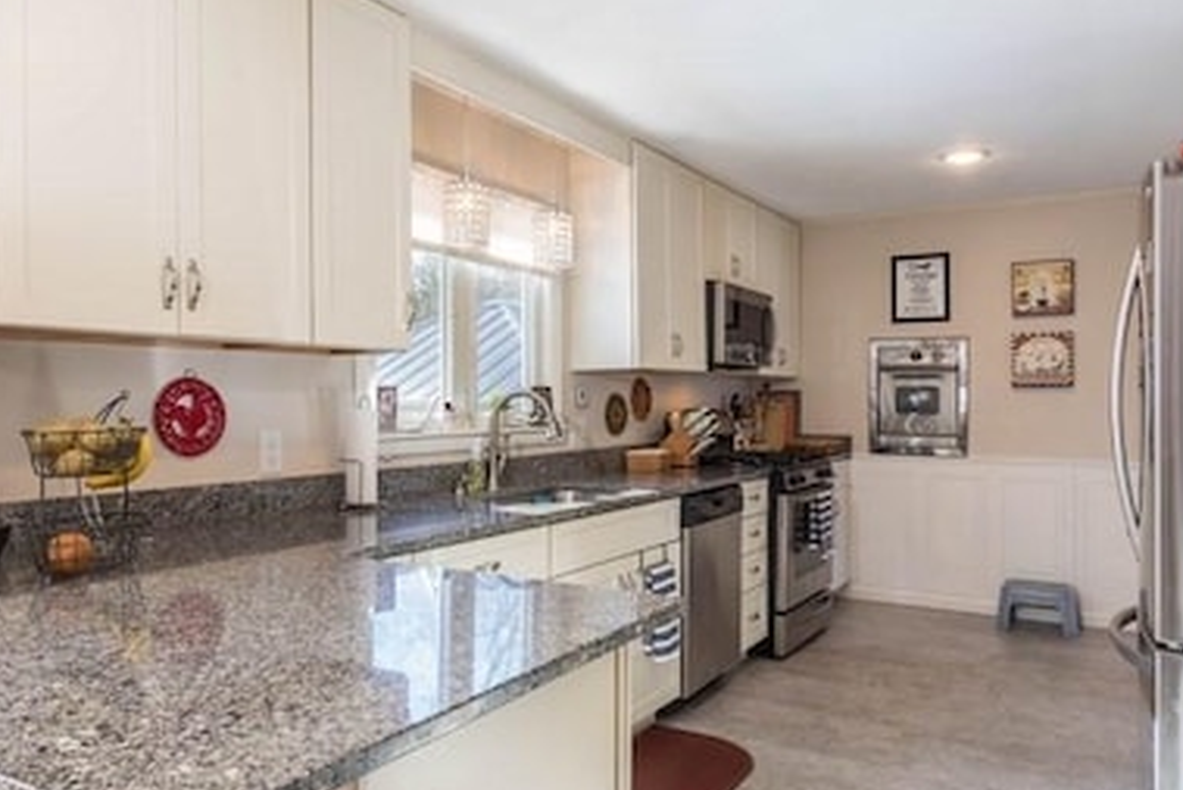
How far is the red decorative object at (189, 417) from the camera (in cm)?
234.2
